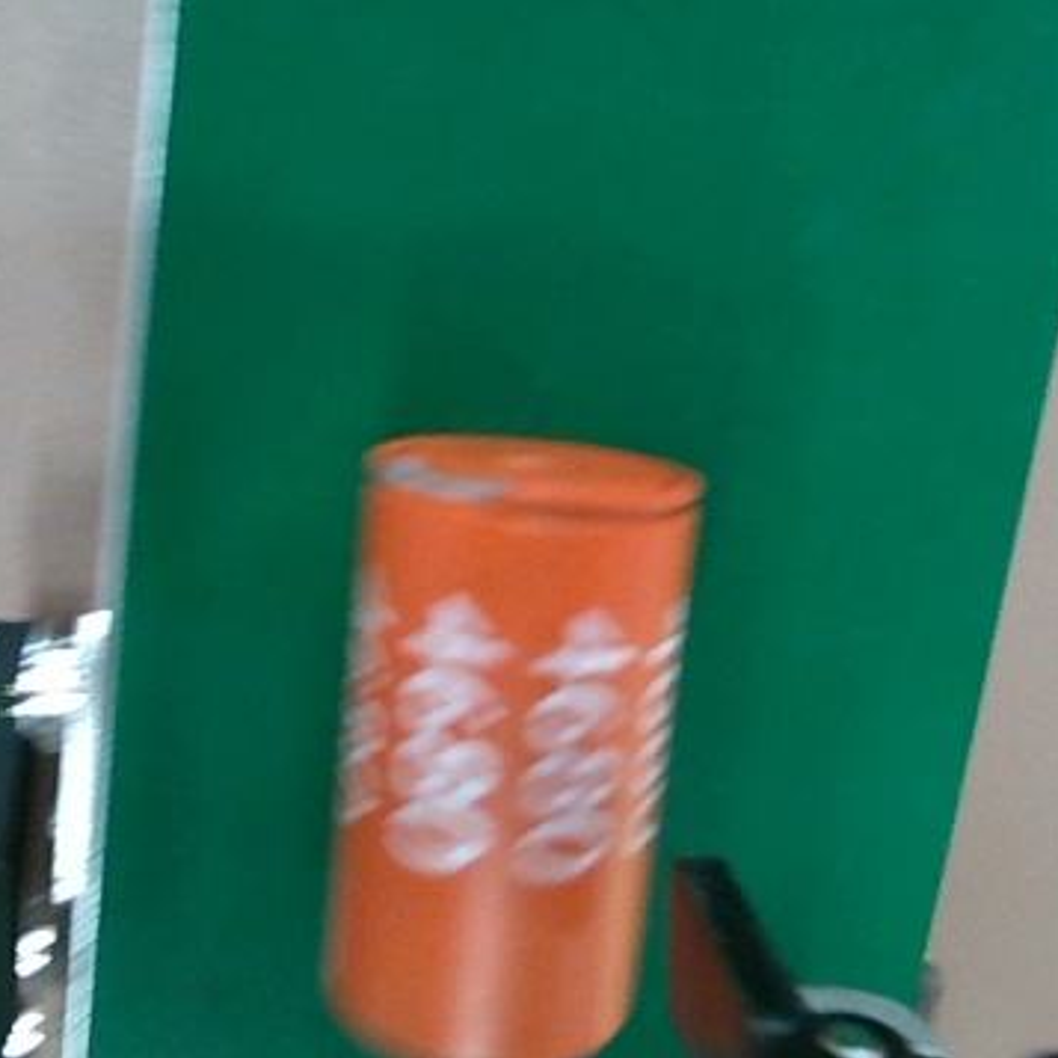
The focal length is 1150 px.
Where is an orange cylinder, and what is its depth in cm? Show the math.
Location: (517, 739)
Edges: (345, 744), (661, 776)
Span in pixels = √((661 - 345)² + (776 - 744)²) = 318 px
Real span ≈ 4.3 cm
Depth = focal length · real span / span in pixels = 1150 · 4.3 / 318 = 15.6 cm
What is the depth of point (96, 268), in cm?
23.0
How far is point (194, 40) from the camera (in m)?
0.16
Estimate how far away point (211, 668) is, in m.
0.18
